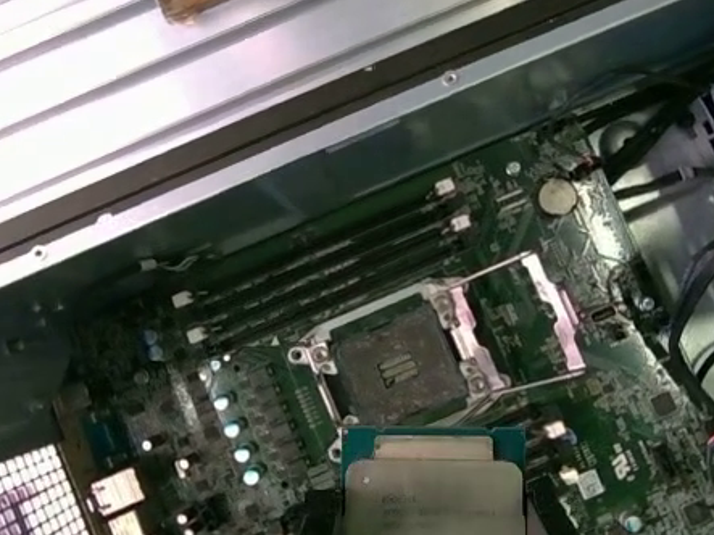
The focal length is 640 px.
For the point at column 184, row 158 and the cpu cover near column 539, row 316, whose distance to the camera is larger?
The cpu cover near column 539, row 316.
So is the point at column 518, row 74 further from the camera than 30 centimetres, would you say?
No.
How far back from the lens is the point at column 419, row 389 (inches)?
13.1 inches.
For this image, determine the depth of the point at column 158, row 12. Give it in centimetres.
38.4 centimetres.
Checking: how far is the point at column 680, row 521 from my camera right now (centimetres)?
32.2 centimetres.
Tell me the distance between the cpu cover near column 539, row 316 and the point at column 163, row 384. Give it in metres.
0.203 metres.
